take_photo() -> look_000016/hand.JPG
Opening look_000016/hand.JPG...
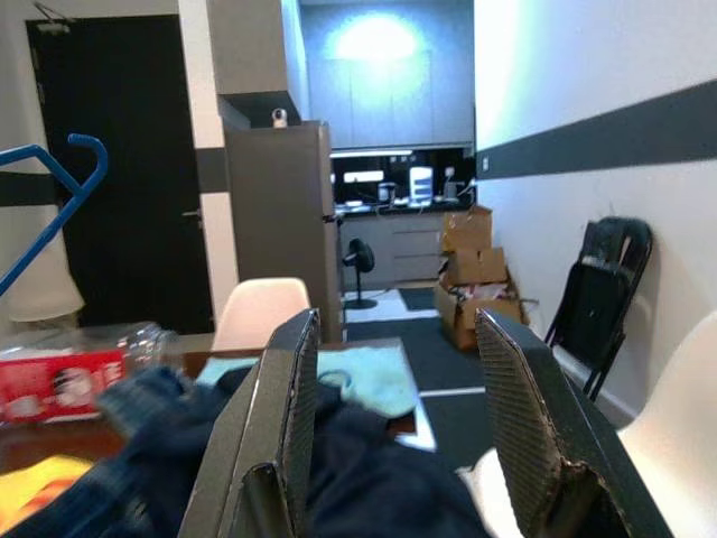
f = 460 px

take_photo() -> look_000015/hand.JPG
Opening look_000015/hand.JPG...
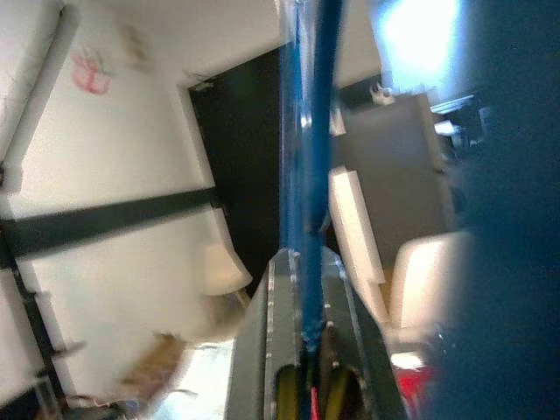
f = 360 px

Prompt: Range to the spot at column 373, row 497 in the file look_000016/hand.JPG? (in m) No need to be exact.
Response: 0.32 meters

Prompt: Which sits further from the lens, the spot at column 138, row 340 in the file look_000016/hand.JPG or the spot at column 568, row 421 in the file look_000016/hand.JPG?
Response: the spot at column 138, row 340 in the file look_000016/hand.JPG

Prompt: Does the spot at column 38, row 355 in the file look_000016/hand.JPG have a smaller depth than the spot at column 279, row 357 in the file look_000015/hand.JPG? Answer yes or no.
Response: no

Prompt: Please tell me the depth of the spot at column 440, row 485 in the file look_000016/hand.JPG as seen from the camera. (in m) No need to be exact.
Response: 0.36 meters

